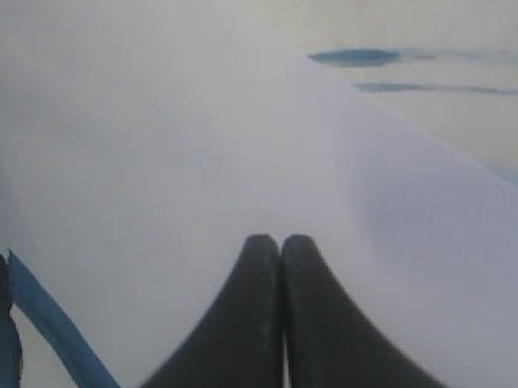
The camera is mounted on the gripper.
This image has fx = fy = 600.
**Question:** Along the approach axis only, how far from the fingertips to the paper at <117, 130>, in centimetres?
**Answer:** 5 cm

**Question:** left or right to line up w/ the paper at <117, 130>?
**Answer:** left

